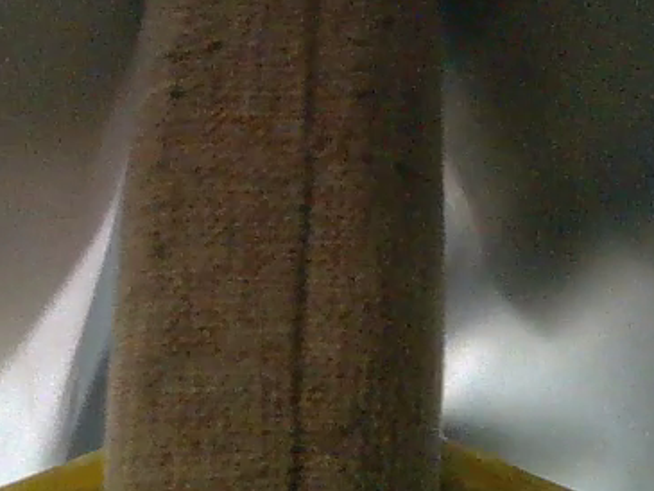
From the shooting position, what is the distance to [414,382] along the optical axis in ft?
0.21

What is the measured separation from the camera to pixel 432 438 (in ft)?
0.22

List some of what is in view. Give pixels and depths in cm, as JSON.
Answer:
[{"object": "tan cloth-bound book", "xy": [283, 242], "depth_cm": 6.2}]

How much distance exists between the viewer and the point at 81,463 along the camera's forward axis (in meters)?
0.08

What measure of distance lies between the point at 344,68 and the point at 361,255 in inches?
0.68

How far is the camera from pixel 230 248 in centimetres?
6.2

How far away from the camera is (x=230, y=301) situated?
0.06 m

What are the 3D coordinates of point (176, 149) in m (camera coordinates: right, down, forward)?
(-0.014, -0.009, 0.063)

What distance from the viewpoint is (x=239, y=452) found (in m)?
0.06

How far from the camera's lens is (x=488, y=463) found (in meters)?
0.09

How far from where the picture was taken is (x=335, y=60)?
0.212 ft

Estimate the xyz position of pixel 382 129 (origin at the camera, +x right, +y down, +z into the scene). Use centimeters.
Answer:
(0.5, -1.1, 6.6)

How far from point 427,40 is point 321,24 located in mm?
12
